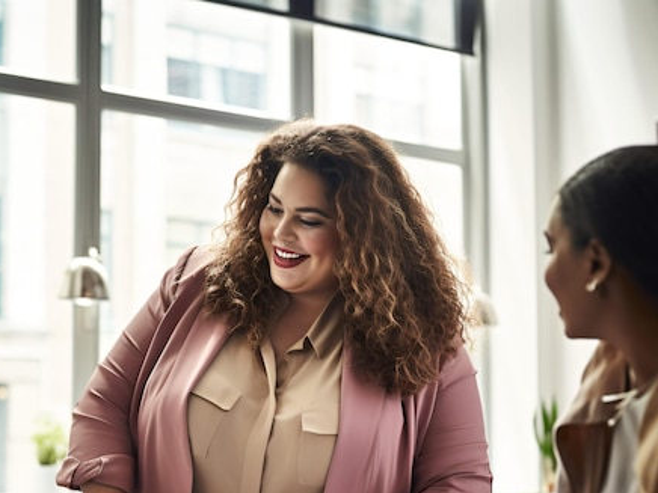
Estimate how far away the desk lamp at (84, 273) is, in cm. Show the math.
Edge pixels: (89, 247), (89, 306)
Actual span ~ 24.7 cm
Span in pixels = 306 - 247 = 59 px
Focal length ~ 1150 px
Distance from the camera = focal length * actual span / span in pixels = 1150 * 24.7 / 59 = 481.4 cm
